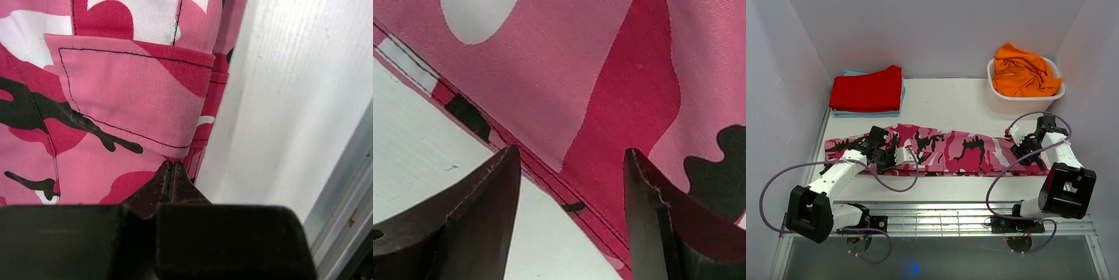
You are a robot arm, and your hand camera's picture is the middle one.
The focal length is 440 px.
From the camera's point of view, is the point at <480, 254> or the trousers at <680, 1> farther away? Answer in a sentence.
Depth comparison of the trousers at <680, 1> and the point at <480, 254>: the farther is the trousers at <680, 1>.

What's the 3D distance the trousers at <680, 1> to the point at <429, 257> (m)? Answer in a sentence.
As the crow flies, the trousers at <680, 1> to the point at <429, 257> is 0.132 m.

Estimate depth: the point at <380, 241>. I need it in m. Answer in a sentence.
Along the camera's viewing axis, the point at <380, 241> is 0.074 m out.

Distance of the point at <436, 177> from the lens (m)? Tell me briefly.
The point at <436, 177> sits 0.221 m from the camera.

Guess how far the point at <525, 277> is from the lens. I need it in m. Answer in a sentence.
Relative to the camera, the point at <525, 277> sits at a depth of 0.265 m.

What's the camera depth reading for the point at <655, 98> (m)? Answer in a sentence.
Seen from the camera, the point at <655, 98> lies at a depth of 0.187 m.

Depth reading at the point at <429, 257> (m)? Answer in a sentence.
The distance between the lens and the point at <429, 257> is 0.069 m.

